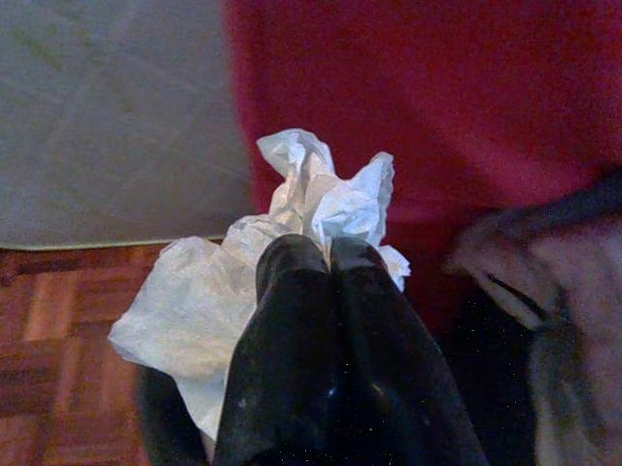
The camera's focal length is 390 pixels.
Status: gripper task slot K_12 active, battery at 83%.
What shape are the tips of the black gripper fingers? The tips of the black fingers are rounded.
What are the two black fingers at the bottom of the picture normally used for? Gripping and picking things up
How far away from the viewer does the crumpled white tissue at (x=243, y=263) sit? From the lens, the crumpled white tissue at (x=243, y=263) is about 4.4 in away.
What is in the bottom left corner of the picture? A wooden parquet floor
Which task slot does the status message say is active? The active task slot is K_12.
